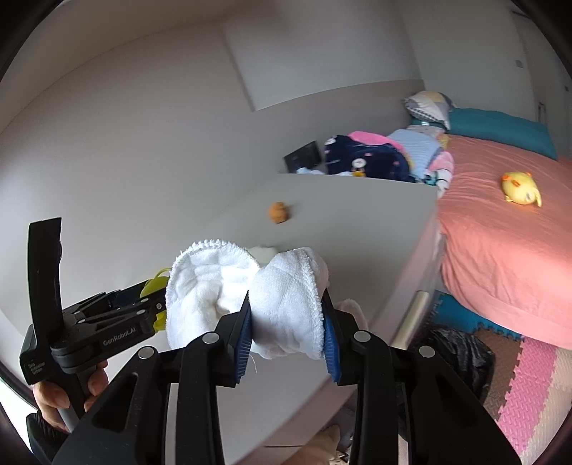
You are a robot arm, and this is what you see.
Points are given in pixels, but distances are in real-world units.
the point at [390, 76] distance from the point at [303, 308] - 1749 millimeters
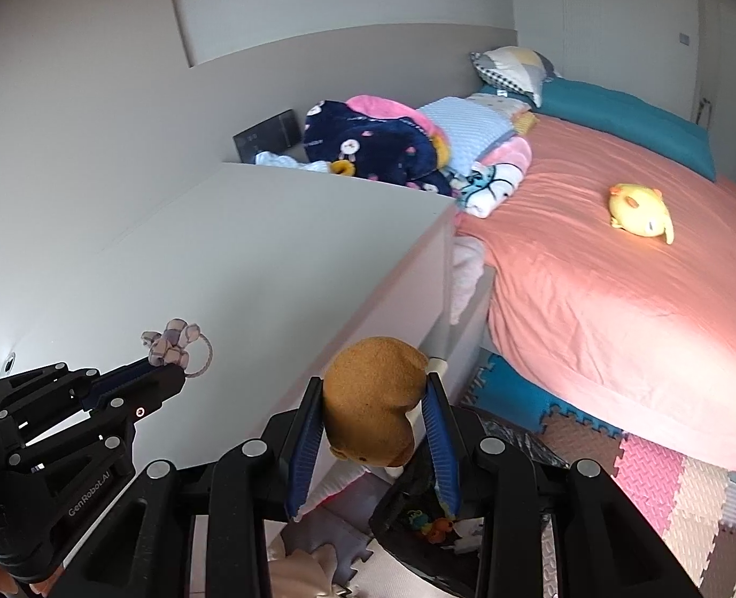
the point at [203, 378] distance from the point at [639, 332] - 803 millimeters
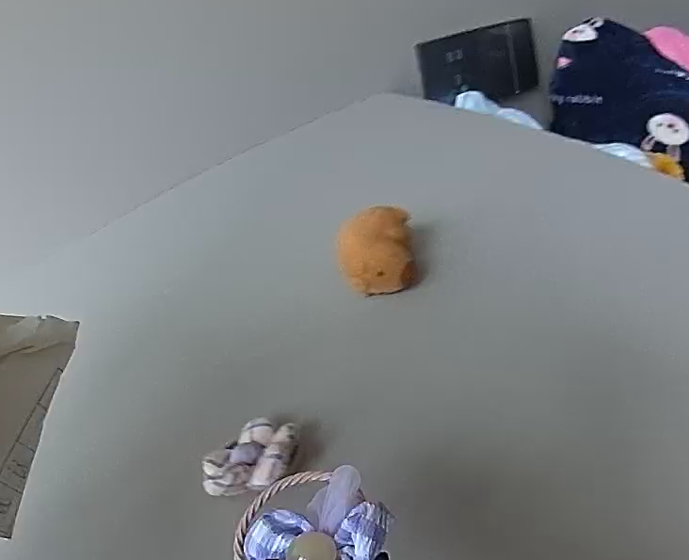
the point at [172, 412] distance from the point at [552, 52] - 618 millimeters
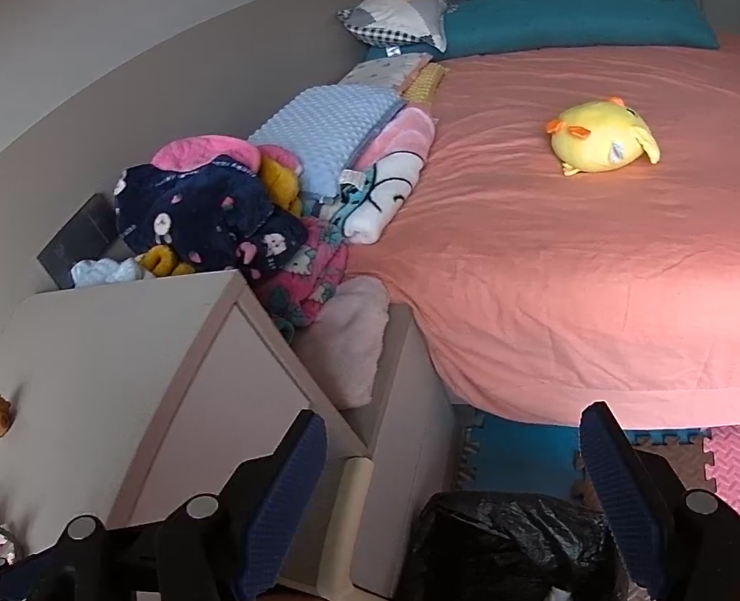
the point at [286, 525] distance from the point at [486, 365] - 733 millimeters
